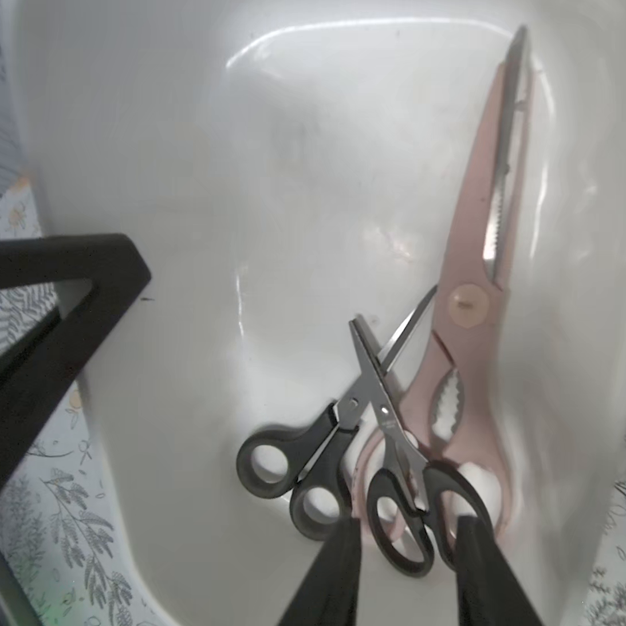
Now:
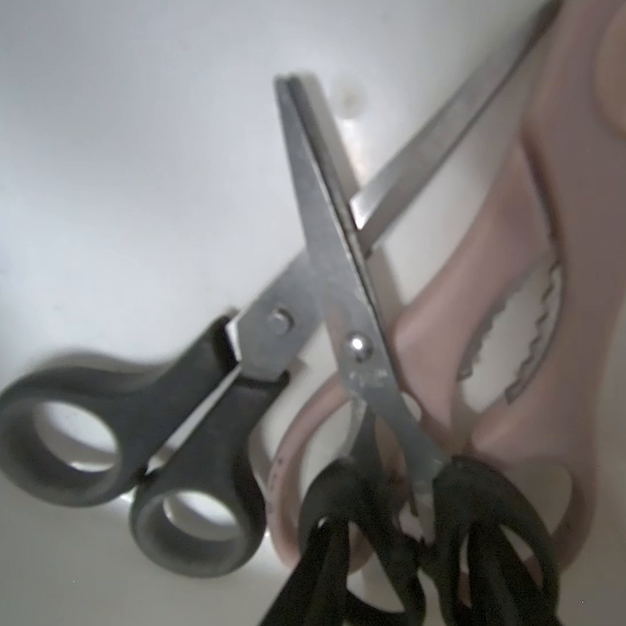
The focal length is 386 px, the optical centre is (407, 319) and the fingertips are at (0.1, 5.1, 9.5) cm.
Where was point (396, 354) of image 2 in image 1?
[400, 413]
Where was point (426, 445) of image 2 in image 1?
[417, 456]
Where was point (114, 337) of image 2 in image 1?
[286, 416]
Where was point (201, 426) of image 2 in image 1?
[322, 454]
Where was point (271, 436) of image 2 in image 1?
[353, 457]
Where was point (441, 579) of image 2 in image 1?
[435, 529]
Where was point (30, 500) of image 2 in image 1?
[250, 497]
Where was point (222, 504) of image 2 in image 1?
[332, 493]
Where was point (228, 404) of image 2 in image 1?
[334, 441]
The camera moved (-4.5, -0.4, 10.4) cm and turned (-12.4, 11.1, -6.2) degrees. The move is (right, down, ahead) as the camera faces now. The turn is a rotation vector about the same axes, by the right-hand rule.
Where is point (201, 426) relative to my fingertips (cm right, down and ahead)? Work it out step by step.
In image 1: (322, 454)
Lens distortion: small, but non-square pixels can throw off triangulation
Estimated depth ≈ 9.0 cm
Right of the camera ≈ -4.8 cm
Down from the camera ≈ 2.3 cm
From the fingertips = (right, down, depth) − fingertips = (-4.8, 2.3, 9.0) − (0.1, 5.1, 9.5) = (-4.9, -2.8, -0.5) cm
Between the fingers? no
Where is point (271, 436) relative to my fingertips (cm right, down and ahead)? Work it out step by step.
In image 1: (353, 457)
Lens distortion: small, but non-square pixels can throw off triangulation
Estimated depth ≈ 9.9 cm
Right of the camera ≈ -3.5 cm
Down from the camera ≈ 2.8 cm
From the fingertips = (right, down, depth) − fingertips = (-3.5, 2.8, 9.9) − (0.1, 5.1, 9.5) = (-3.6, -2.3, 0.4) cm
Between the fingers? no
